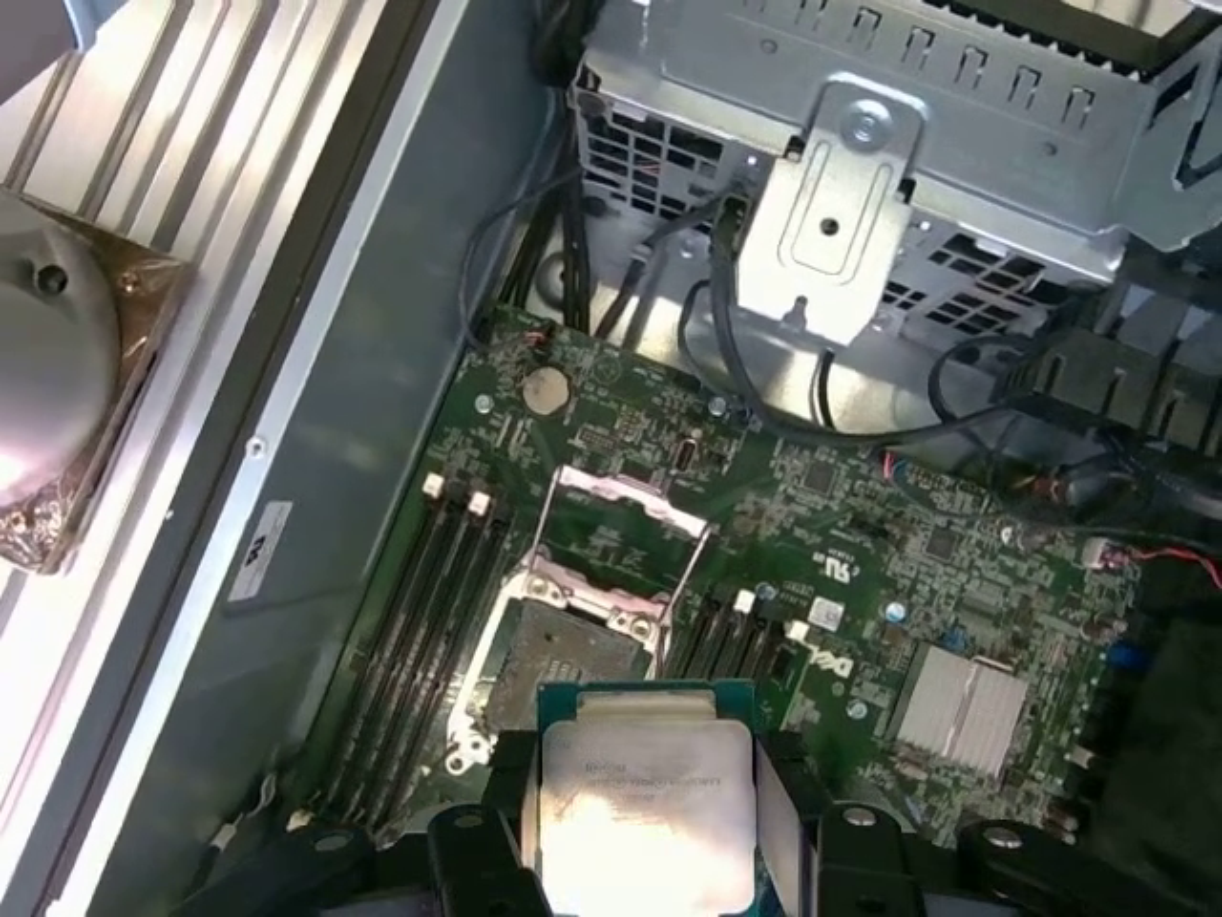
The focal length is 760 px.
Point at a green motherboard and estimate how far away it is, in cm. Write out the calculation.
Location: (923, 639)
Endpoints: (387, 549), (1050, 803)
Size in pixels = √((1050 - 387)² + (803 - 549)²) = 710 px
Actual size ≈ 29.8 cm
Depth = focal length × actual size / size in pixels = 760 × 29.8 / 710 = 31.9 cm
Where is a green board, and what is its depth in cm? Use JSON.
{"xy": [816, 535], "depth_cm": 32.3}
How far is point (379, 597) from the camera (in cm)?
32.3
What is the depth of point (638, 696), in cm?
15.9
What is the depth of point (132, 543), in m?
0.35
